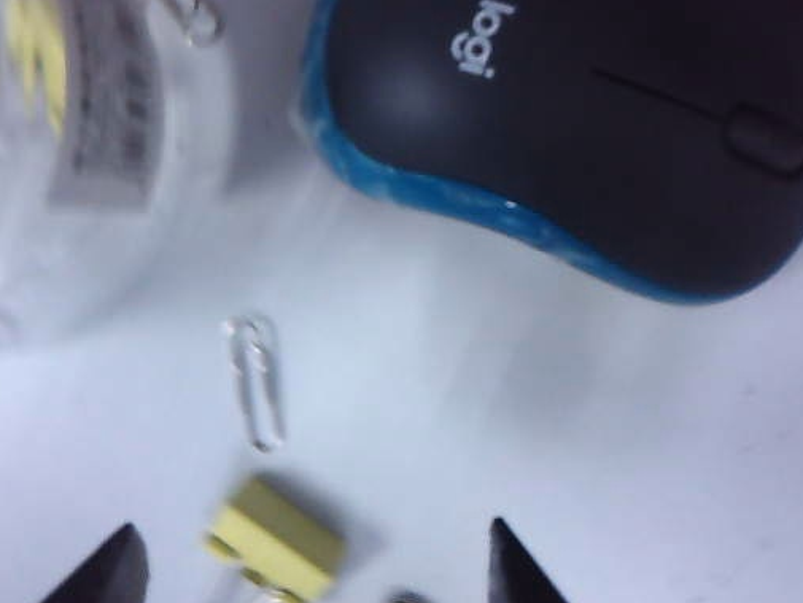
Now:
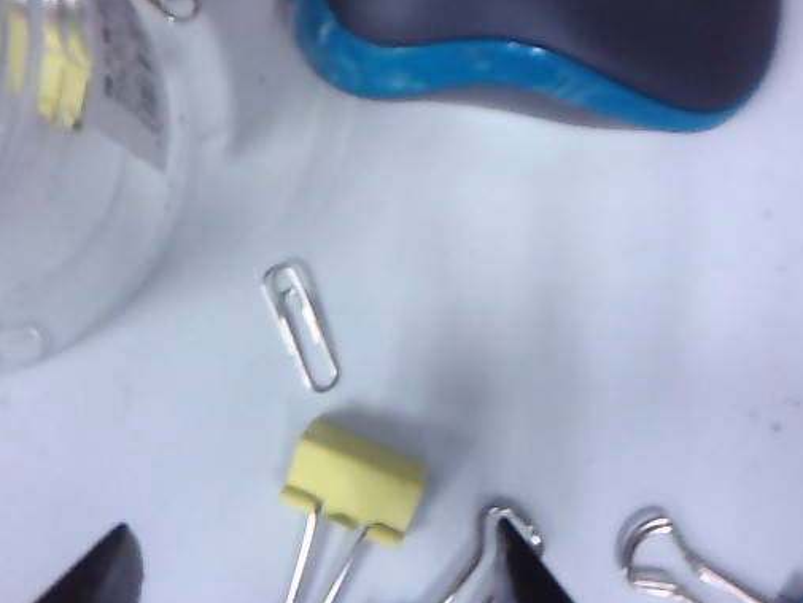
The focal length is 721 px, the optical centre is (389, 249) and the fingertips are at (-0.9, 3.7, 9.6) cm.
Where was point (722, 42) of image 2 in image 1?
[736, 233]
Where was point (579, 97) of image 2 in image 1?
[564, 257]
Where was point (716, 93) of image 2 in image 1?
[716, 280]
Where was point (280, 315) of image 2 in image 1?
[237, 368]
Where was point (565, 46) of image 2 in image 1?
[555, 214]
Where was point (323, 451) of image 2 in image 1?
[250, 509]
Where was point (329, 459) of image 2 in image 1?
[254, 519]
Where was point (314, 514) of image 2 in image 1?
[228, 566]
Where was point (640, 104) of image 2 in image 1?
[626, 276]
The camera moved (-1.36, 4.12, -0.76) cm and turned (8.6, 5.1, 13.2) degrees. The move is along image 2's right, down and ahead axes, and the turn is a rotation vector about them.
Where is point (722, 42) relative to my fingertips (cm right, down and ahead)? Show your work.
Same point in image 1: (736, 233)
Lens distortion: small
Corrected for the turn = (736, 233) rotated by (-8.6, -5.1, -13.2) degrees = (660, 270)
Disparity in y = 270 − 42 = 228 px
Pixels from centre = 270 − 249 = 21 px
Depth = (focal length × move down − pixels from centre × move ahead) / disparity = (721 × 4.12 − 21 × (-0.76)) / 228 = (2970.52 − (-15.96)) / 228 = 2986.48 / 228 = 13.1 cm
Right of the camera = (x − centre x) × depth / focal length = (722 − 389) × 13.1 / 721 = 6.1 cm
Down from the camera = (y − centre y) × depth / focal length = (42 − 249) × 13.1 / 721 = -3.8 cm
Offset = (right, down, depth) − fingertips = (6.1, -3.8, 13.1) − (-0.9, 3.7, 9.6) = (7.0, -7.5, 3.5) cm
Between the fingers? no
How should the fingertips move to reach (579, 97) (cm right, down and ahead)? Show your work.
Same point in image 1: (564, 257)
Lens distortion: small
Corrected for the turn = (564, 257) rotated by (-8.6, -5.1, -13.2) degrees = (509, 331)
Disparity in y = 331 − 97 = 234 px
Pixels from centre = 331 − 249 = 82 px
Depth = (focal length × move down − pixels from centre × move ahead) / disparity = (721 × 4.12 − 82 × (-0.76)) / 234 = (2970.52 − (-62.32)) / 234 = 3032.84 / 234 = 13.0 cm
Right of the camera = (x − centre x) × depth / focal length = (579 − 389) × 13.0 / 721 = 3.4 cm
Down from the camera = (y − centre y) × depth / focal length = (97 − 249) × 13.0 / 721 = -2.7 cm
Offset = (right, down, depth) − fingertips = (3.4, -2.7, 13.0) − (-0.9, 3.7, 9.6) = (4.3, -6.4, 3.4) cm
Between the fingers? no
